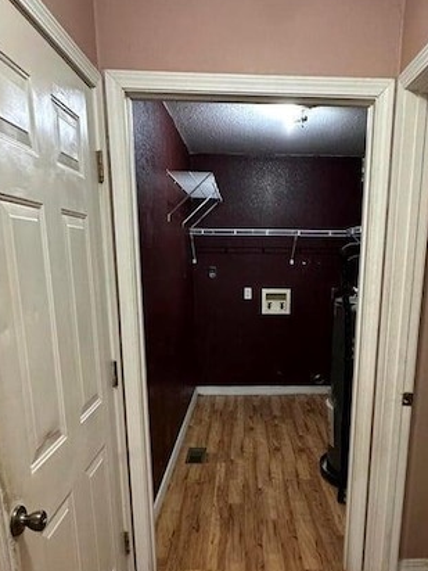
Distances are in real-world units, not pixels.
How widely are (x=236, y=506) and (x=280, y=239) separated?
114 inches

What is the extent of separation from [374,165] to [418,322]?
62cm

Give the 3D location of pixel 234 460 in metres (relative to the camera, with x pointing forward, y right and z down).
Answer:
(3.27, 0.16, 1.32)

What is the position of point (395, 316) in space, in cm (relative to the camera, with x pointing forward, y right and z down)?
(174, 71, 13)

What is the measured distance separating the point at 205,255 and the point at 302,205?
110 cm

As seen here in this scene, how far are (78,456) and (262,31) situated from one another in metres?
1.56

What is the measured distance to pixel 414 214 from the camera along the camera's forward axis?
1733mm

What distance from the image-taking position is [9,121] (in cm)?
117

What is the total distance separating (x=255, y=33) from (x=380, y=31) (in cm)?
44

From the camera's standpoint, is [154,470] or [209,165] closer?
[154,470]

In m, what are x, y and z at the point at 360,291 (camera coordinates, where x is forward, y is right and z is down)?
(1.82, 0.59, 0.04)

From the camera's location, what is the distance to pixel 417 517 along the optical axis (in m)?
1.84

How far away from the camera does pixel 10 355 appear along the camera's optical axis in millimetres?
1055

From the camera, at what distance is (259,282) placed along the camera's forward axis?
4875mm

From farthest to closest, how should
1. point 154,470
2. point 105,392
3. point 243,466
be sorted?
1. point 243,466
2. point 154,470
3. point 105,392

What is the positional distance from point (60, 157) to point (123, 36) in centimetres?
63

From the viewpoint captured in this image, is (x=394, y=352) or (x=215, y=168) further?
(x=215, y=168)

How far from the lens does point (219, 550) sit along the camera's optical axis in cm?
217

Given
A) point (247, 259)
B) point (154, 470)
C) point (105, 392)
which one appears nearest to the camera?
point (105, 392)

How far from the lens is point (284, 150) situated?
15.4 feet

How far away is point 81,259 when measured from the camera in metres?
1.58

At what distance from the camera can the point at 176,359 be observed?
144 inches

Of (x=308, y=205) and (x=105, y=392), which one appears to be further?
(x=308, y=205)
